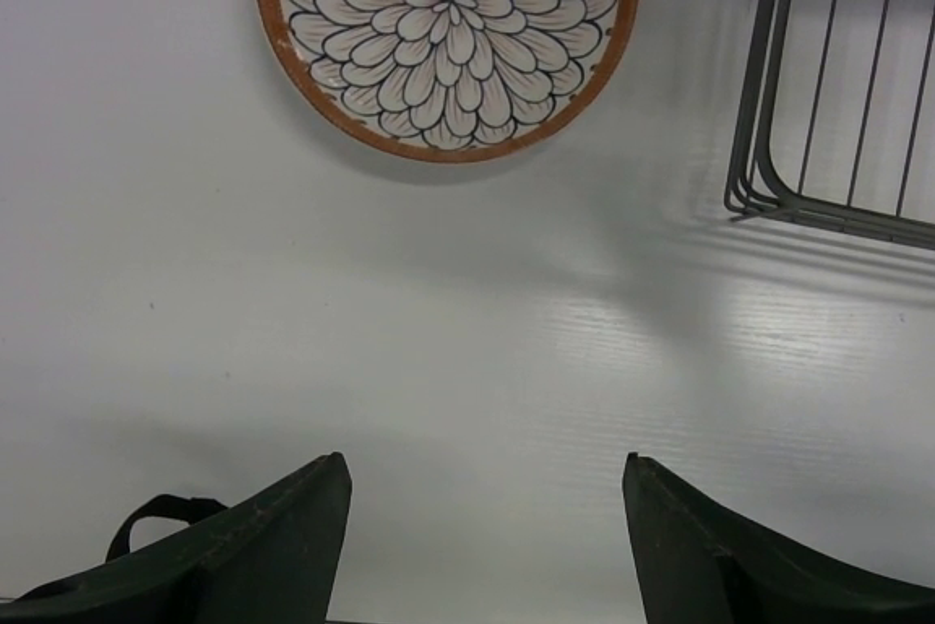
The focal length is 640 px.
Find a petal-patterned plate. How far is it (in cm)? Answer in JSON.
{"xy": [429, 80], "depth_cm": 36.3}
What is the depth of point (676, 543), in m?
0.104
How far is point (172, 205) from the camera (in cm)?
36.7
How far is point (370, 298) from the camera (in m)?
0.375
